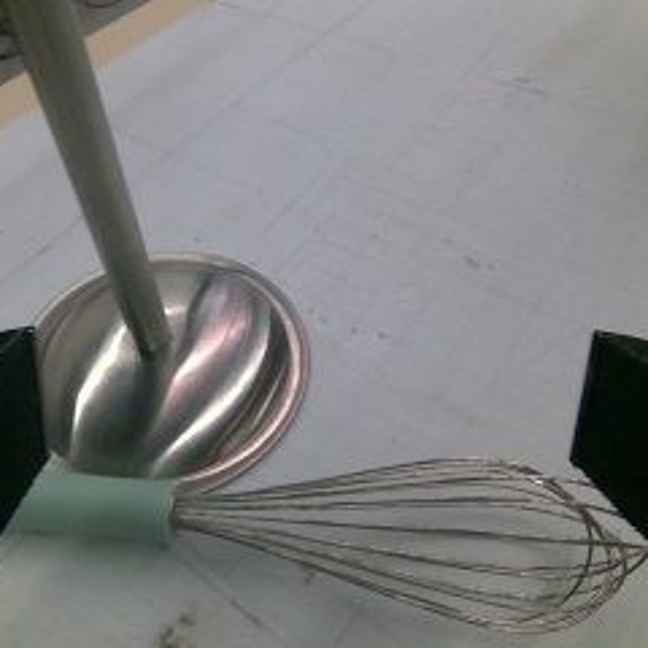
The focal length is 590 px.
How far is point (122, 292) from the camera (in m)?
0.25
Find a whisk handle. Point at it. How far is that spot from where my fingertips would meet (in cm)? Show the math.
Where the fingertips would meet: at (301, 363), depth ≈ 11.4 cm
Whisk handle: at (76, 506), depth ≈ 23.1 cm
Ahead = object depth - fingertip depth = 23.1 - 11.4 = 11.7 cm
Right of the fingertips ≈ -7.9 cm
Down from the fingertips ≈ 6.4 cm
Distance = √(ahead² + right² + down²) = √(11.7² + (-7.9)² + 6.4²) = 15.5 cm
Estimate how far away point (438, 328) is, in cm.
29.8
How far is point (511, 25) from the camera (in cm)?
49.6
